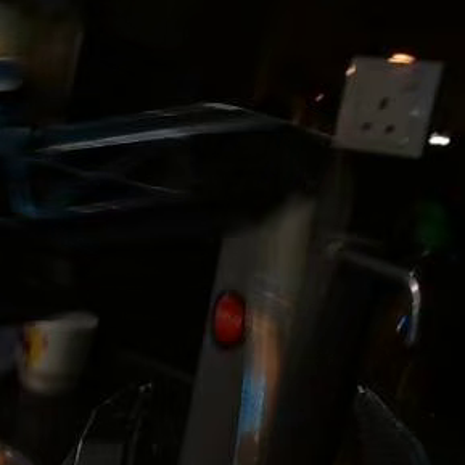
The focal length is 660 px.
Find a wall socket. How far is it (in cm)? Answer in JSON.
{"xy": [386, 97], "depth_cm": 57.1}
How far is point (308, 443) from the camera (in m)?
0.50
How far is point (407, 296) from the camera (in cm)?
36.8
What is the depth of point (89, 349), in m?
0.70
